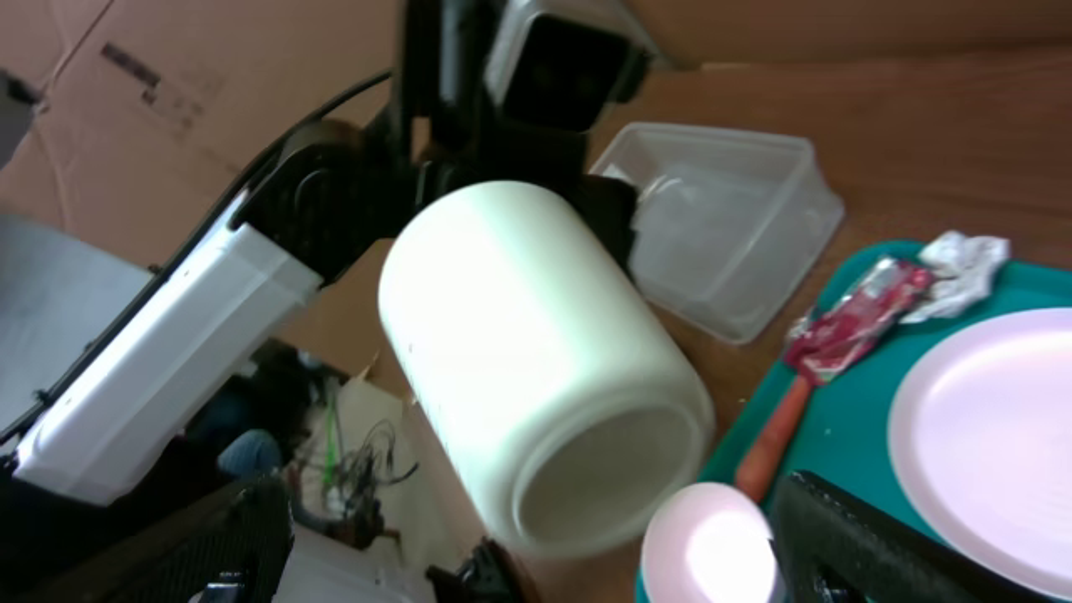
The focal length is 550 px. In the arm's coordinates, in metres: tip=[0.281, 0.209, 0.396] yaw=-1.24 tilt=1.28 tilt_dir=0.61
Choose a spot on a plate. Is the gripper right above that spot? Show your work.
Plate: at (980, 412)
Where the gripper would land: below the image
Error right in the image: about 0.069 m
Error up in the image: about 0.166 m
Image right, in the arm's axes = (cos(yaw), sin(yaw)) = (cos(-1.24), sin(-1.24)) = (0.325, -0.946)
Image up, in the arm's axes = (-sin(yaw), cos(yaw)) = (0.946, 0.325)
Move = error right * image right + error up * image up = 0.069 * (0.325, -0.946) + 0.166 * (0.946, 0.325) = (0.179, -0.011) m
Goal = tip + move = (0.281, 0.209) + (0.179, -0.011) = (0.460, 0.198) m
Distance to move = sqrt(0.179^2 + (-0.011)^2) = 0.179 m
Lined up (within 0.02 m)? 0.179 >= 0.02, so no
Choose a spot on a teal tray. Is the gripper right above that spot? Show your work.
Teal tray: at (840, 443)
Where the gripper would land: below the image
Error right in the image: about -0.029 m
Error up in the image: about 0.179 m
Image right, in the arm's axes = (cos(yaw), sin(yaw)) = (cos(-1.24), sin(-1.24)) = (0.325, -0.946)
Image up, in the arm's axes = (-sin(yaw), cos(yaw)) = (0.946, 0.325)
Move = error right * image right + error up * image up = -0.029 * (0.325, -0.946) + 0.179 * (0.946, 0.325) = (0.160, 0.086) m
Goal = tip + move = (0.281, 0.209) + (0.160, 0.086) = (0.441, 0.295) m
Distance to move = sqrt(0.160^2 + 0.086^2) = 0.182 m
Lined up (within 0.02 m)? 0.182 >= 0.02, so no
